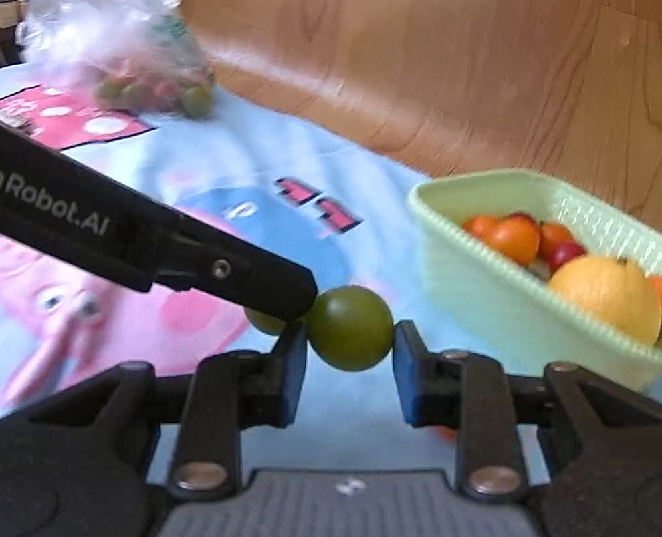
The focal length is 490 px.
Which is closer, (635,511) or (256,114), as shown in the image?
(635,511)

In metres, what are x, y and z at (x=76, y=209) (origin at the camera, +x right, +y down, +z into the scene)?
(-0.047, -0.010, 0.084)

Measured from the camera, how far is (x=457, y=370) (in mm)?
102

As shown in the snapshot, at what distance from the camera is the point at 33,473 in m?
0.05

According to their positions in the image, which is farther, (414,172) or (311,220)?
(414,172)

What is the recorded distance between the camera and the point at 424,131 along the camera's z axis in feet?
1.59

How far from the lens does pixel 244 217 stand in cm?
32.0

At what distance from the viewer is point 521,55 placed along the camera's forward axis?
396 millimetres

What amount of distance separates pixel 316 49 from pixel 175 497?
0.56m

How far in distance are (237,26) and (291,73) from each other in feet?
0.40

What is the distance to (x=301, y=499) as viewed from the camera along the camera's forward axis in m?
0.05

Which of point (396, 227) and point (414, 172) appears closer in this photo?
point (396, 227)

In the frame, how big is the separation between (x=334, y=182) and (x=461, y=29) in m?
0.20

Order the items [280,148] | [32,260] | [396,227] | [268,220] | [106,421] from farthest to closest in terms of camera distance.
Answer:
[280,148] → [396,227] → [268,220] → [32,260] → [106,421]

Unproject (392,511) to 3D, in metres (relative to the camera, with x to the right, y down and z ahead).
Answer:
(0.007, 0.028, 0.052)

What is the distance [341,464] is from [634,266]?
16.8 centimetres

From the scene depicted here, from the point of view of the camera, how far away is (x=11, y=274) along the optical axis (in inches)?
8.98

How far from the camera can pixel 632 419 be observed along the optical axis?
0.07 meters

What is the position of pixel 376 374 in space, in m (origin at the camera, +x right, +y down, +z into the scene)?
(0.021, 0.049, 0.224)

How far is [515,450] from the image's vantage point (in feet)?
0.22

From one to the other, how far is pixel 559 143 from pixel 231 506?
1.454 ft

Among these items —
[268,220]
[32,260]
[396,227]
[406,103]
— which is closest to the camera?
[32,260]

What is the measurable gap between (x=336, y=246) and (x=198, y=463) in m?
0.25
